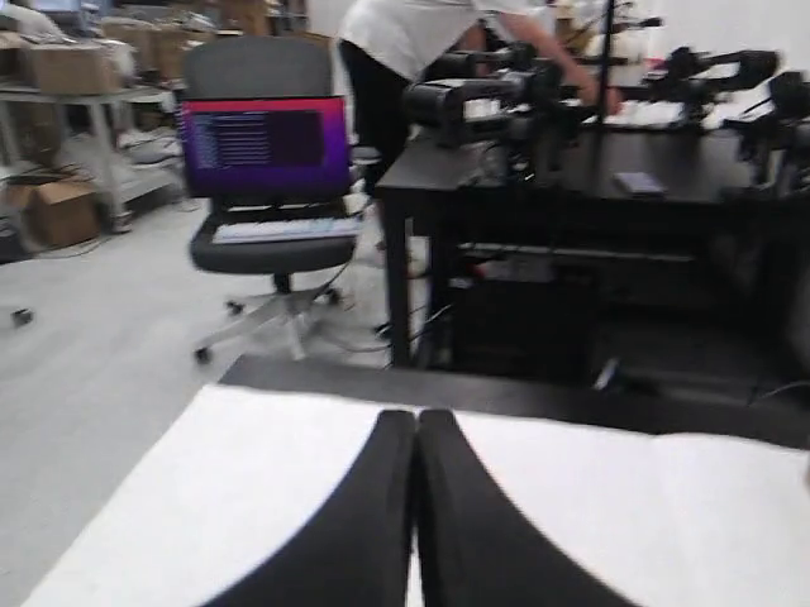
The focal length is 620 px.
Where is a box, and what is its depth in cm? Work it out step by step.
Pixel: (66, 68)
Edges: (75, 44), (75, 94)
Size in pixels = 94 - 44 = 50 px
Physical size ≈ 19.9 cm
Distance = focal length * physical size / size in pixels = 620 * 19.9 / 50 = 246.8 cm
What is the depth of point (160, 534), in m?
0.430
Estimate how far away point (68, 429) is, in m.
1.574
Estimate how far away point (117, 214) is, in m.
2.923
